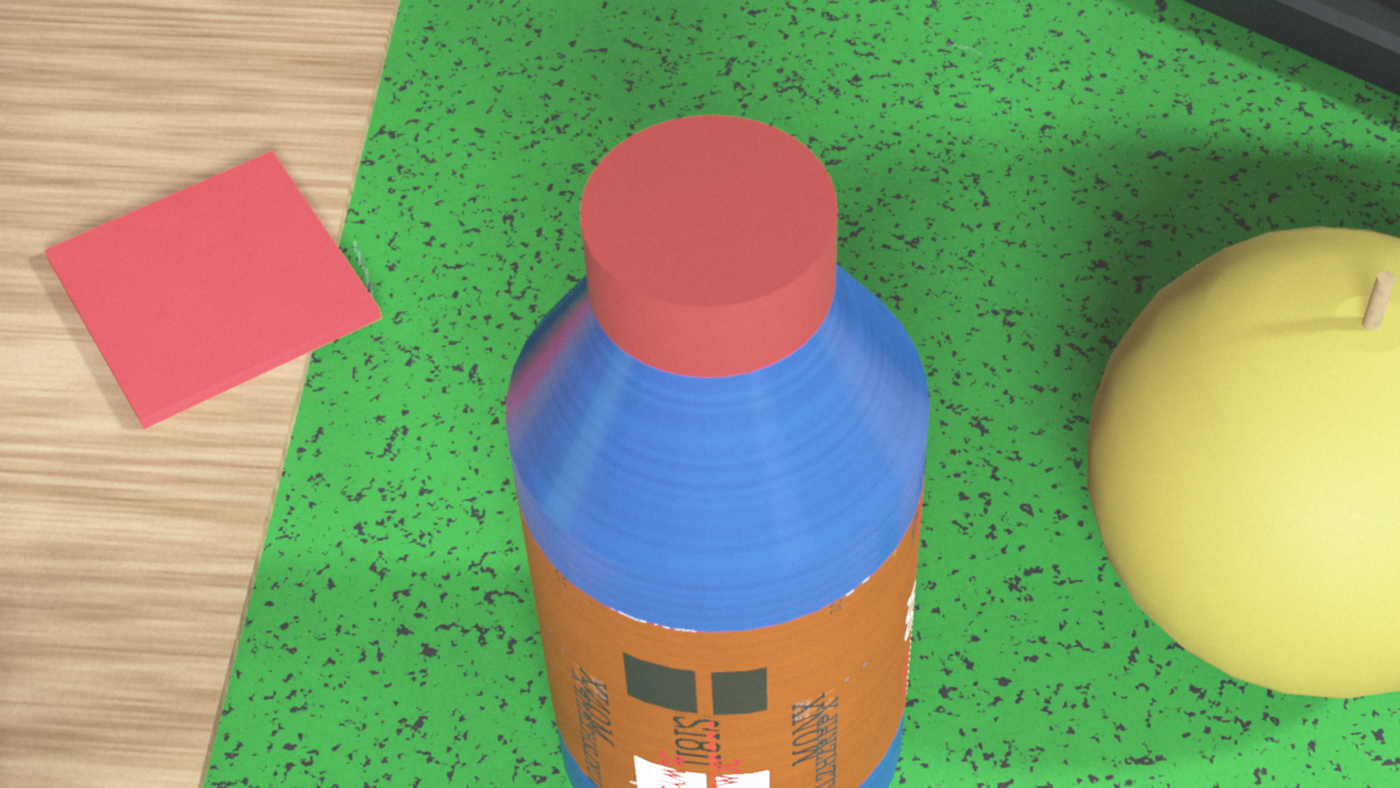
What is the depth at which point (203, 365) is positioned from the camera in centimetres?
39.7

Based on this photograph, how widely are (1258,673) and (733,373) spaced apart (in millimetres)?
115

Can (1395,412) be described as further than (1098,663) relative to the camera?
No

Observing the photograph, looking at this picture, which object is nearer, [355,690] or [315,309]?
[355,690]

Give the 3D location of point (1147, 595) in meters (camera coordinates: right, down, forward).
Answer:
(0.067, 0.030, 0.334)

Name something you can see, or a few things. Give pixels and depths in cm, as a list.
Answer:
- bottle [720, 477]: 26.7 cm

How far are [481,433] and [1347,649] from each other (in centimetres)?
15.4

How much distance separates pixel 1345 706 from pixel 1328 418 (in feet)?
0.218

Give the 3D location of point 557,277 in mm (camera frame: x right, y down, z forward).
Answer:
(-27, -22, 414)

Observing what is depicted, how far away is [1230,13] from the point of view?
44.5 cm

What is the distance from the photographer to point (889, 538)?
28.4 cm

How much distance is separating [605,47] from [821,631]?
195 millimetres

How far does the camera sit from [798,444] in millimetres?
268

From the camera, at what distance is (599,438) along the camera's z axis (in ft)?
0.888

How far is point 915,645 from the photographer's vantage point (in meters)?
0.364

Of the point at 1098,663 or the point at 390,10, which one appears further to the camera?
the point at 390,10

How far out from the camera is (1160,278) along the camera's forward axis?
409 millimetres

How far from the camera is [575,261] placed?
0.416m
